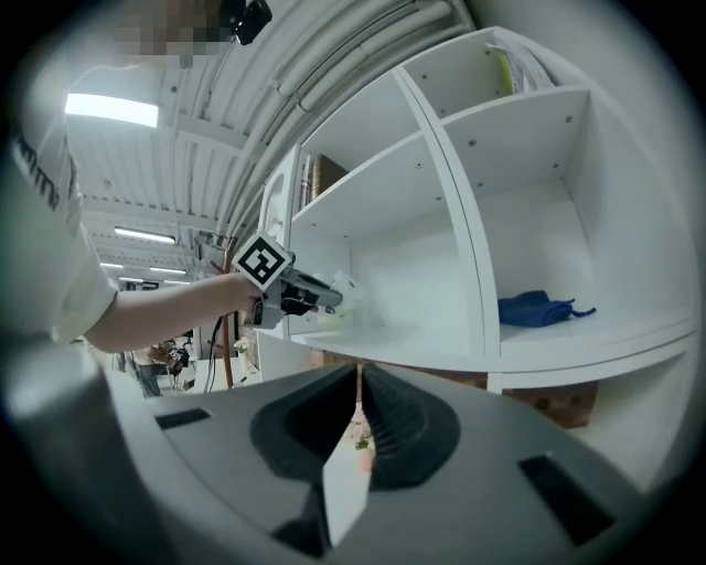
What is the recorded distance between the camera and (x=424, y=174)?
27.8 cm

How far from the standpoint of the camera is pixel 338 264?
0.56 m

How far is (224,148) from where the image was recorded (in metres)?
1.03

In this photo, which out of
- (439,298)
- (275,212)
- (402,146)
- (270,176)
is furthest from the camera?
(270,176)

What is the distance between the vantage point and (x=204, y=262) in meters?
3.27

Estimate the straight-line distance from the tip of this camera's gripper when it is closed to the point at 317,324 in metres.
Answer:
0.37

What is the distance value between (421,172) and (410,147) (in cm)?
6.6

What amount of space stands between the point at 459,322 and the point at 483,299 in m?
0.25

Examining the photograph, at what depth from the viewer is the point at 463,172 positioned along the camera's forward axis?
157 mm

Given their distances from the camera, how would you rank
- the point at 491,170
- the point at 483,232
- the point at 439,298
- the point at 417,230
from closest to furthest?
the point at 483,232
the point at 491,170
the point at 439,298
the point at 417,230

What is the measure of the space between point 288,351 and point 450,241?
712 mm

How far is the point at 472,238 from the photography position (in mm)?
152

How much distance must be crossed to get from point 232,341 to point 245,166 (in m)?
2.31

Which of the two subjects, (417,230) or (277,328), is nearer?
(277,328)

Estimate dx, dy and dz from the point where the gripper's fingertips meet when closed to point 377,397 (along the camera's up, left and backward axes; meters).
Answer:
(-0.015, -0.019, 0.022)

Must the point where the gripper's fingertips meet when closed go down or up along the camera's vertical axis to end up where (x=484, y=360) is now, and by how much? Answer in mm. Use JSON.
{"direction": "down", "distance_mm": 26}

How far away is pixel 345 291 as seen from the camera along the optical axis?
34.0 centimetres

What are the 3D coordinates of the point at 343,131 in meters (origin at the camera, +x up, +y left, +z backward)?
(0.488, 0.043, -0.435)

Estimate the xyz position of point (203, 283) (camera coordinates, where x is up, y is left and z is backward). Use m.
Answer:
(-0.003, 0.239, -0.206)

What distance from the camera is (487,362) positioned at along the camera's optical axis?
13.1 cm

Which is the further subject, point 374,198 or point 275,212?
point 275,212

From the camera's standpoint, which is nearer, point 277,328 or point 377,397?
point 377,397

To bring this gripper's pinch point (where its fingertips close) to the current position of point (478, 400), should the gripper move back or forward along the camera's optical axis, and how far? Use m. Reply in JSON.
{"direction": "back", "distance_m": 0.056}

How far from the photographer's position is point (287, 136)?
0.92m

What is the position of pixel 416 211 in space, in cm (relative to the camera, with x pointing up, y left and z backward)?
(18.5, -15.8, -40.9)

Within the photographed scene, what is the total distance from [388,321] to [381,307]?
0.05 meters
